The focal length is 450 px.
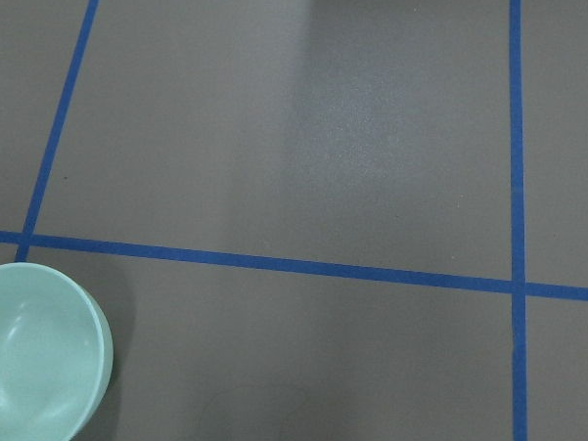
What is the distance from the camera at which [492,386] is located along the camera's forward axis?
33.0cm

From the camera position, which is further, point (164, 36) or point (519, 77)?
point (164, 36)

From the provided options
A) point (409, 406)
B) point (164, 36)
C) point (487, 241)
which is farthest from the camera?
point (164, 36)

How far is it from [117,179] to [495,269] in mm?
319

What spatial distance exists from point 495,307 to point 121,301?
292mm

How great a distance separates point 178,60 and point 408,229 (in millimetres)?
256

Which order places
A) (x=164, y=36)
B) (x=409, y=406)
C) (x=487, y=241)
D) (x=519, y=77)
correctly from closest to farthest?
(x=409, y=406) < (x=487, y=241) < (x=519, y=77) < (x=164, y=36)

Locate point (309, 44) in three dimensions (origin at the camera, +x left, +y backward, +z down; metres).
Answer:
(-0.014, -0.409, -0.160)

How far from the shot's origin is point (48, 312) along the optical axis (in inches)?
13.97

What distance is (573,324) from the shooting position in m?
0.34

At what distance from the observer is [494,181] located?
1.205ft

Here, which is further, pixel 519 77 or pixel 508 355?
pixel 519 77

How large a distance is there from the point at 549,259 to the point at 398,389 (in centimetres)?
15.4

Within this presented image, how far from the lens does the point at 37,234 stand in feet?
1.25

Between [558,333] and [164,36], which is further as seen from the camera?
[164,36]

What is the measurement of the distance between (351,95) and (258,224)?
14.0 cm

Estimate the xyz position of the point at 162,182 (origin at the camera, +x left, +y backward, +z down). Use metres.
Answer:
(0.112, -0.385, -0.033)

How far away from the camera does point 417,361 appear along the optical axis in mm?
338

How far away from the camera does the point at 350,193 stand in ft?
1.22

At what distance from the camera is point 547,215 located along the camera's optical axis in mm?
358

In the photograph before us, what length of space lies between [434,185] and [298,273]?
5.22 inches

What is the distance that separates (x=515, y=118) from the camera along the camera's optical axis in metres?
0.38

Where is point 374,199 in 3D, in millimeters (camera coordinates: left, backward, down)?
(-66, -370, -17)
